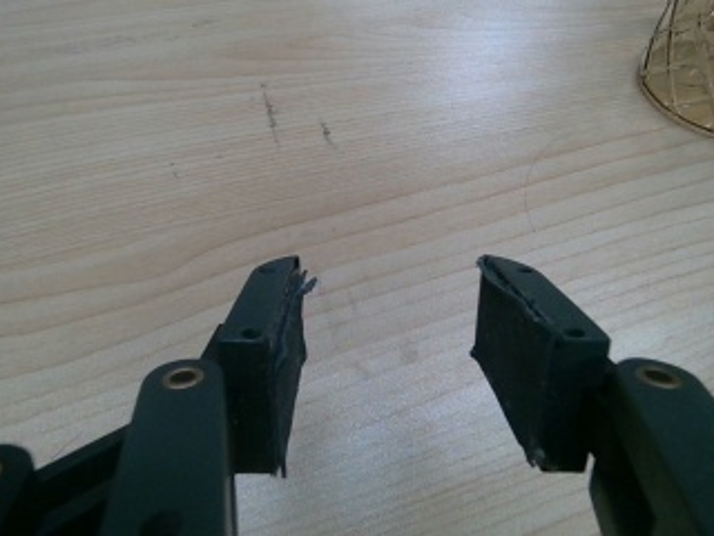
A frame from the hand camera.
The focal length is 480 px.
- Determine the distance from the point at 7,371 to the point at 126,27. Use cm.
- Roughly 17.4 cm
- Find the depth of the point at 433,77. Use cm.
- Roughly 22.2 cm
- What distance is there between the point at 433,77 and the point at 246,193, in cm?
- Roughly 10.5 cm
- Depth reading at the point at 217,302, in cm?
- Roughly 15.7 cm
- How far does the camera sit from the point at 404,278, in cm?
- Roughly 16.6 cm
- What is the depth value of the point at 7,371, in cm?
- Roughly 14.1 cm
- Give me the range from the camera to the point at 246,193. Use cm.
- Roughly 18.1 cm
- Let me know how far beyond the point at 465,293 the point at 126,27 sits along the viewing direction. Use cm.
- Roughly 6.7 cm
